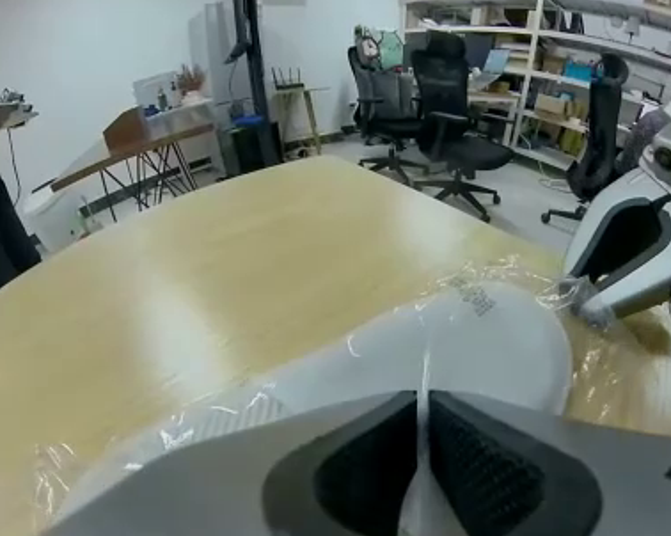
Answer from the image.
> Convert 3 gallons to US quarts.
3 US gallons is equal to 12 US quarts.
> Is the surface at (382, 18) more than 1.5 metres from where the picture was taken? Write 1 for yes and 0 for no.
1
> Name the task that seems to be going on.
Handling or opening a clear plastic wrapper
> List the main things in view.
Table, plastic-wrapped white item, grippers, office chairs, shelves
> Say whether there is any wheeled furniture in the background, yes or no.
Yes, there is wheeled furniture in the background.
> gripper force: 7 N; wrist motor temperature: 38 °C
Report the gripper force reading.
7 N
